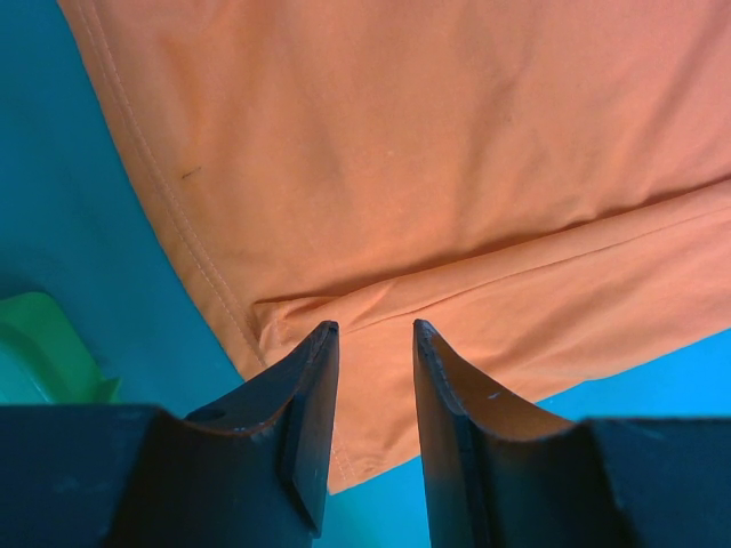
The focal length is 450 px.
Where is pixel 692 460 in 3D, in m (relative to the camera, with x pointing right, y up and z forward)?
(0.023, -0.013, 0.031)

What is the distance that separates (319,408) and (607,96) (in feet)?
0.679

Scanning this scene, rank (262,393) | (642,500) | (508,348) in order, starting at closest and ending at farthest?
(642,500)
(262,393)
(508,348)

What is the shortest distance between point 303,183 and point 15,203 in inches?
4.45

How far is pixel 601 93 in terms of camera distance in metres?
0.212

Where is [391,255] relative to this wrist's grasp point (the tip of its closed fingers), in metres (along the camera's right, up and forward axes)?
(0.009, 0.029, 0.072)

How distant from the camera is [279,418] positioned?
71 mm

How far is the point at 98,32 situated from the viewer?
0.512 feet

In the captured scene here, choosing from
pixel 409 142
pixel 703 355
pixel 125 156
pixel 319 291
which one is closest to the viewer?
pixel 125 156

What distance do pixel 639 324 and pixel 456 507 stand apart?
0.875ft

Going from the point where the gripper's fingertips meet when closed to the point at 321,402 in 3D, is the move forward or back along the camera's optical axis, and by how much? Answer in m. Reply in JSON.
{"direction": "back", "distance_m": 0.051}

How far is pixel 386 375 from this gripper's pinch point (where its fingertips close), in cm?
10.6

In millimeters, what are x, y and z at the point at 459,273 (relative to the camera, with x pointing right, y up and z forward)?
(44, 1, 225)

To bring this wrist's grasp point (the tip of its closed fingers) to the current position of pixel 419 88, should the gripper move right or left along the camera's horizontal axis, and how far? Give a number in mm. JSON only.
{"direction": "right", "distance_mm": 20}

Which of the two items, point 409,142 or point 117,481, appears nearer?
point 117,481

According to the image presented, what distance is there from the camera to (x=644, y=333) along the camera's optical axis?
284mm

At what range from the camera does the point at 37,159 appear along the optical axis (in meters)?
0.169

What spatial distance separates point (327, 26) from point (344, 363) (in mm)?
157

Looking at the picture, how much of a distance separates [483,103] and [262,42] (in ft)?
0.321

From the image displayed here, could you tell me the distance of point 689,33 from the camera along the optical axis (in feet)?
0.692

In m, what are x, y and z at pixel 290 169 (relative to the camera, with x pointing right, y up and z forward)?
(-0.035, 0.045, 0.192)

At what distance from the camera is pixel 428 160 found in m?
0.205

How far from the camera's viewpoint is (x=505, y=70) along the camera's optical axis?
19.6cm

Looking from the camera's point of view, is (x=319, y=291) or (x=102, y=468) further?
(x=319, y=291)

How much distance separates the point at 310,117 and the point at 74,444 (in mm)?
171

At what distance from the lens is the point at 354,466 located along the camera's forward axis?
10.31 inches

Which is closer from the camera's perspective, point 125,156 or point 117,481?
point 117,481
